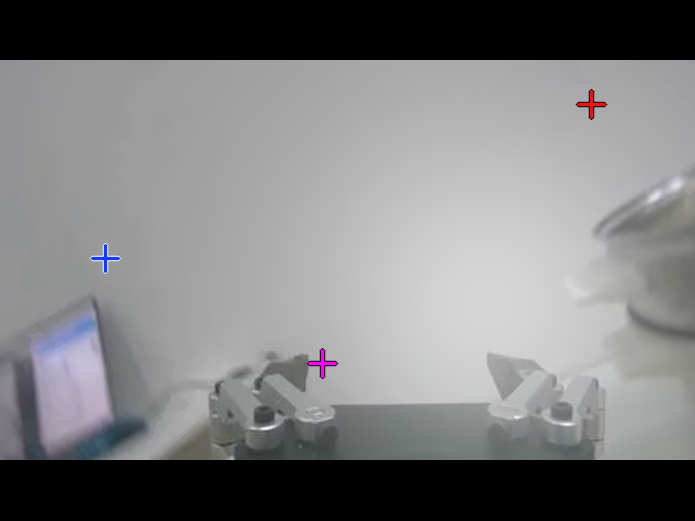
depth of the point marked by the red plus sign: 23.3 inches
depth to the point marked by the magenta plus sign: 29.2 inches
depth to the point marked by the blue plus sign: 33.5 inches
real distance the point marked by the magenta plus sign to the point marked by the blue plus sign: 17.8 inches
